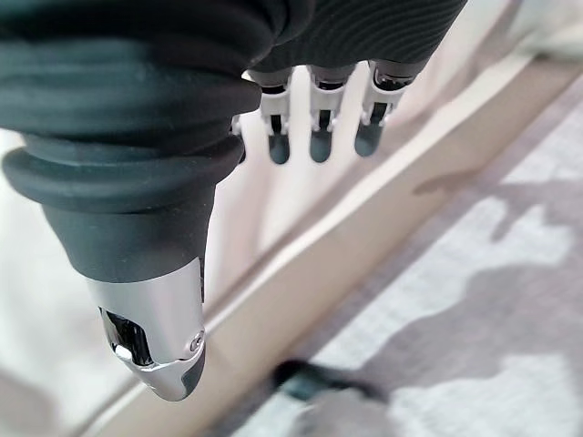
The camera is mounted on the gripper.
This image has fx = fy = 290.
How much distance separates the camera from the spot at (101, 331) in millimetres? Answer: 256 mm.
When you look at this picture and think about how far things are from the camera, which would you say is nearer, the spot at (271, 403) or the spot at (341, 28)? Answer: The spot at (341, 28).
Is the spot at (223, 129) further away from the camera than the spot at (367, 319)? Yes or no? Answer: No.
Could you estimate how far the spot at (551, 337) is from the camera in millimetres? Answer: 520 mm.
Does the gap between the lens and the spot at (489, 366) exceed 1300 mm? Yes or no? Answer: No.
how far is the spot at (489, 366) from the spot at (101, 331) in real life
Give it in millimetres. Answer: 612 mm.
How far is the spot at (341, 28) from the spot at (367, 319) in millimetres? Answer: 563 mm.
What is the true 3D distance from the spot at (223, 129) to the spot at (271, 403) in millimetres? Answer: 582 mm.
